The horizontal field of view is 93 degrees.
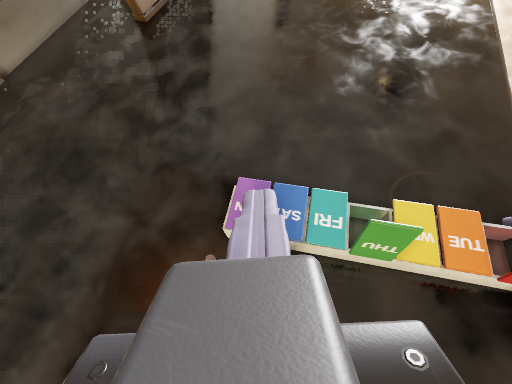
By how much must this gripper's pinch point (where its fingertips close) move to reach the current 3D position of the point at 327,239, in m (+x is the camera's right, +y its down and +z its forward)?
(0.048, 0.028, 0.004)

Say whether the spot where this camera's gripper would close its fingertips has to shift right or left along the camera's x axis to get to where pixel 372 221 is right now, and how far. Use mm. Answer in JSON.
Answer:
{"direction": "right", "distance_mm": 61}

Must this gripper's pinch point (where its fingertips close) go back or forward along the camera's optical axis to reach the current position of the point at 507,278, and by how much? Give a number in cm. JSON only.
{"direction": "back", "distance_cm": 2.1}

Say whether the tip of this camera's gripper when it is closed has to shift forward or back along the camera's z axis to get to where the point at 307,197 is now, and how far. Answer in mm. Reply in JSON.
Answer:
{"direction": "forward", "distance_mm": 21}

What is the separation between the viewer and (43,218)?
230 millimetres

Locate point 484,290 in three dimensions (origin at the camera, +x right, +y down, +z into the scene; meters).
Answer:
(0.163, 0.070, 0.174)

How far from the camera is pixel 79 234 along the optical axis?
21.9cm

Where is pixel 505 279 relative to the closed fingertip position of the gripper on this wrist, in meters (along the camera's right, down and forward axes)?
(0.150, 0.048, -0.019)

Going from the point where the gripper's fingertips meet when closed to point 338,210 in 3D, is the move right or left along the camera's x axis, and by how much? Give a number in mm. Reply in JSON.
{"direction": "right", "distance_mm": 59}

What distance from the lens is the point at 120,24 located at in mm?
376

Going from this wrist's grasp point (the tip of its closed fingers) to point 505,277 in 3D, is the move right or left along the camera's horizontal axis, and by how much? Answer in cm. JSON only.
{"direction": "right", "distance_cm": 14.9}

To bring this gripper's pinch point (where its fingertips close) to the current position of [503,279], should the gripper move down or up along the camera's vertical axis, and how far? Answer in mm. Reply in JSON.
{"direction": "down", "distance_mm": 48}

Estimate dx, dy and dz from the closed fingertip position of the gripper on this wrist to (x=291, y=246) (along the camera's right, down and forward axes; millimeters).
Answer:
(25, 36, 21)

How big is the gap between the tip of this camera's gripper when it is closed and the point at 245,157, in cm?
8.6

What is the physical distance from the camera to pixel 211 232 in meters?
0.210

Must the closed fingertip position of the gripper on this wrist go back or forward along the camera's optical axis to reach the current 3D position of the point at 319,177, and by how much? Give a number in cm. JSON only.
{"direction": "forward", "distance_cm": 5.7}

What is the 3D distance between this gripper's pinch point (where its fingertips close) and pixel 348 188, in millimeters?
95
